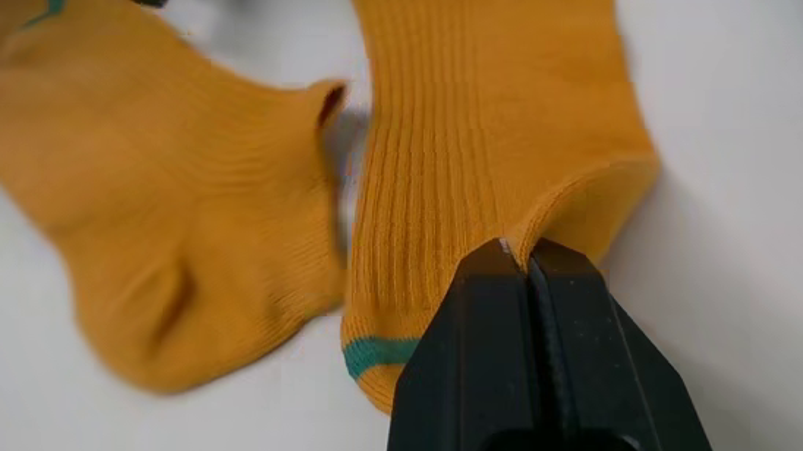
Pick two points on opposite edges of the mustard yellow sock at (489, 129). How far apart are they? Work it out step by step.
Actual size ≈ 7.7 cm
Edge pixels: (371, 129), (645, 129)
Size in the image = 645 - 371 = 274 px
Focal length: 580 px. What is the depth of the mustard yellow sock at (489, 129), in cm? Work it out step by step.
Depth = focal length × actual size / size in the image = 580 × 7.7 / 274 = 16.3 cm
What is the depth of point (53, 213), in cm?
17.6
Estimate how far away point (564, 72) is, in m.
0.17
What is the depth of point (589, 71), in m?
0.17
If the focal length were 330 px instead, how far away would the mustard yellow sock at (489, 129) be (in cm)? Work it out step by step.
Depth = focal length × actual size / size in the image = 330 × 7.7 / 274 = 9.3 cm
